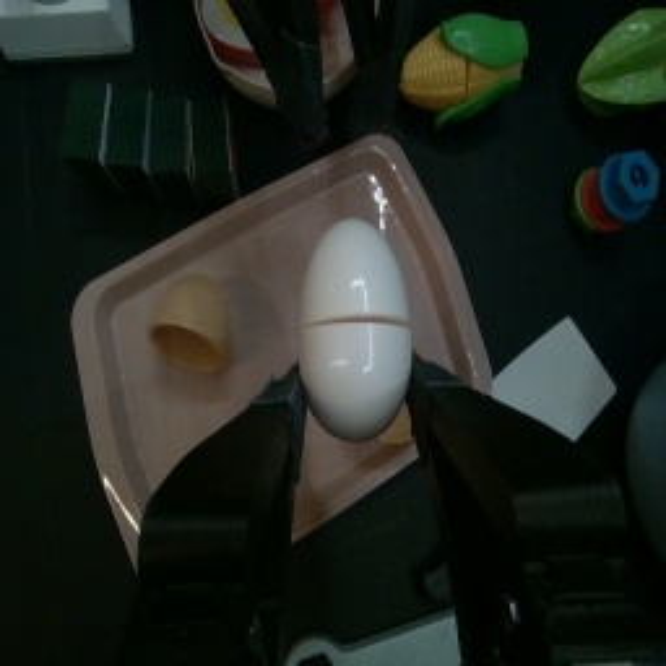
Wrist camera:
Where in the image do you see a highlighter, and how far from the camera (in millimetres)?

not in frame

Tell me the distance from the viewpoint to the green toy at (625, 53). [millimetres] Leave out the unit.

253

